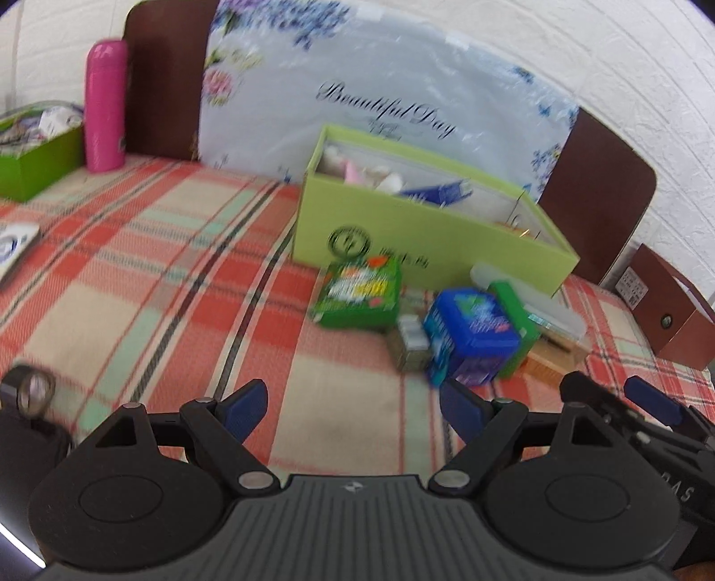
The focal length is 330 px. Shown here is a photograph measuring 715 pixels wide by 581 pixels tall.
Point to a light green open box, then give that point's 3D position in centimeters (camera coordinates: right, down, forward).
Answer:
(428,236), at (6.5, -5.7, 27.6)

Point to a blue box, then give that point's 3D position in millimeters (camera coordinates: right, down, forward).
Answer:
(469,333), at (76, 20, 206)

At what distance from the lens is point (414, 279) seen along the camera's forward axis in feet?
1.015

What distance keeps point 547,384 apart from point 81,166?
656 millimetres

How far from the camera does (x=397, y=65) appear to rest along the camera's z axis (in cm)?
31.4

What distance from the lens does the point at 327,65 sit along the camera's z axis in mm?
320

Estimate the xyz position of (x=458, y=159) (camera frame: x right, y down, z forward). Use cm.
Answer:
(13.6, -18.5, 38.4)

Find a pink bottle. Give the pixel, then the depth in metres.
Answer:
[104, 104], 0.288 metres

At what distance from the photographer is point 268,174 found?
0.425 m

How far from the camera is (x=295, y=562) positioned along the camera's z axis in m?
0.039

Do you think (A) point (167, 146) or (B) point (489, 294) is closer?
(B) point (489, 294)

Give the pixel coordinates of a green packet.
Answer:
(359,293)

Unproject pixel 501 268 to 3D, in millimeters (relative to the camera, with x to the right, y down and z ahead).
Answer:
(141, -32, 294)

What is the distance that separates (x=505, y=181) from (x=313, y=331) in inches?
12.78

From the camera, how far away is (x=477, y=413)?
10.1 centimetres

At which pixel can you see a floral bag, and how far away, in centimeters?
[380, 103], 34.8 centimeters

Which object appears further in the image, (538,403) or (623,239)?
(623,239)

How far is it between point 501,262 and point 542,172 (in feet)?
0.676

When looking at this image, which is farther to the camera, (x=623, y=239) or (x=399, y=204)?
(x=623, y=239)

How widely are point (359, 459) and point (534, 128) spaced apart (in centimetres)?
42.5

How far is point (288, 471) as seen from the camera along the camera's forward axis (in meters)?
0.170

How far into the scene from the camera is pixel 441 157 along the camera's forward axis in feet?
1.216
